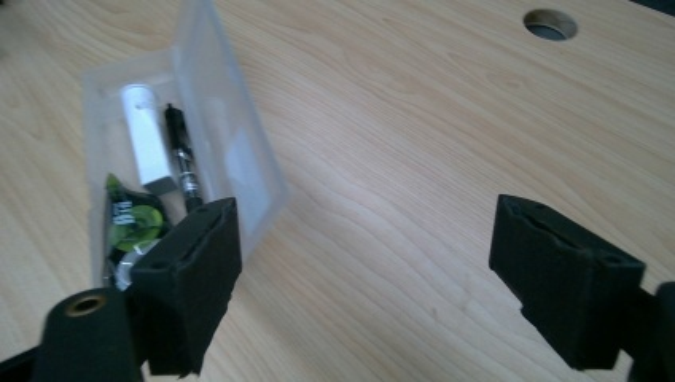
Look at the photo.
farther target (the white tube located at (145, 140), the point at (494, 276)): white tube located at (145, 140)
